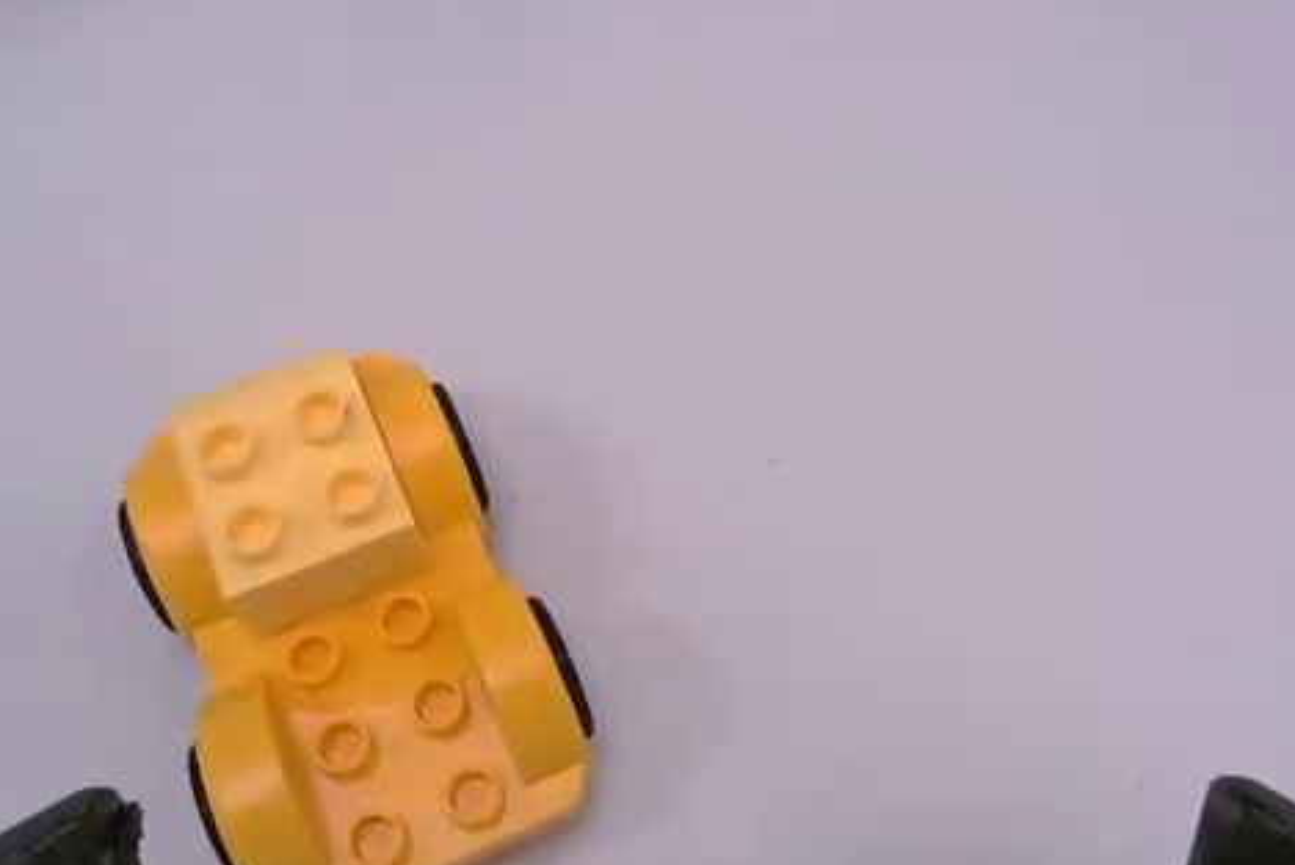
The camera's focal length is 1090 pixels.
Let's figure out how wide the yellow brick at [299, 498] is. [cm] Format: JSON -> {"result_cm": 3.1}
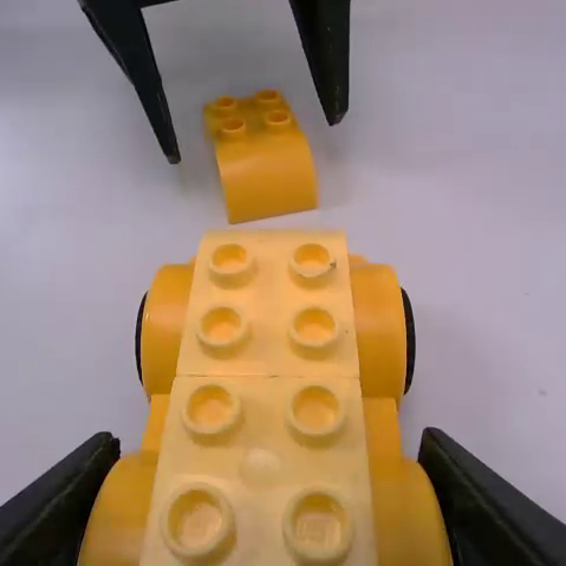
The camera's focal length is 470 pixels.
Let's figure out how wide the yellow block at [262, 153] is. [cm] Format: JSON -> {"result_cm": 3.2}
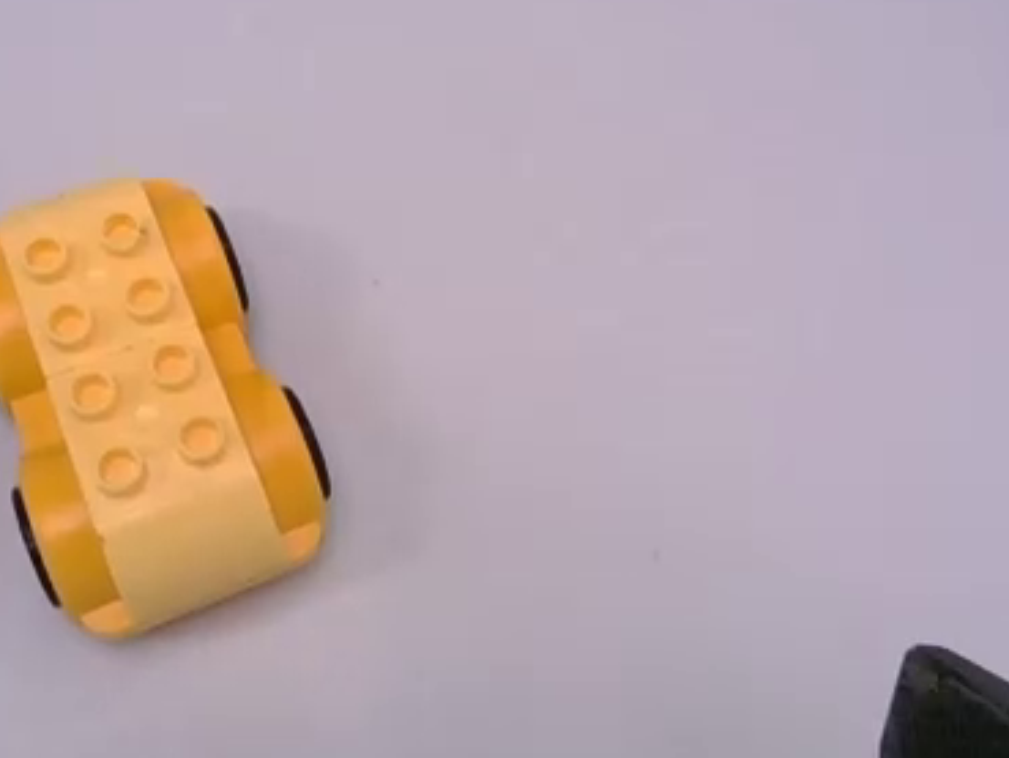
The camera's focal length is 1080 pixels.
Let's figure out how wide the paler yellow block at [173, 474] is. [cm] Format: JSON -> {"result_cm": 5.0}
